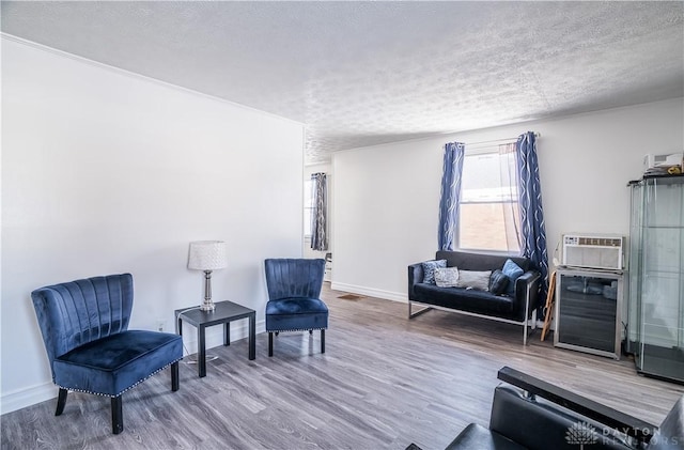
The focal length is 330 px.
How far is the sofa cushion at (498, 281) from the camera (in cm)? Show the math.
Endpoints: (498, 269), (498, 295)
True size ≈ 30.8 cm
Size in the image = 295 − 269 = 26 px
Distance from the camera = focal length × true size ÷ size in the image = 330 × 30.8 ÷ 26 = 390.9 cm
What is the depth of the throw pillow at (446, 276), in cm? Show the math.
Endpoints: (433, 276), (459, 276)
True size ≈ 33.2 cm
Size in the image = 459 − 433 = 26 px
Distance from the camera = focal length × true size ÷ size in the image = 330 × 33.2 ÷ 26 = 421.4 cm
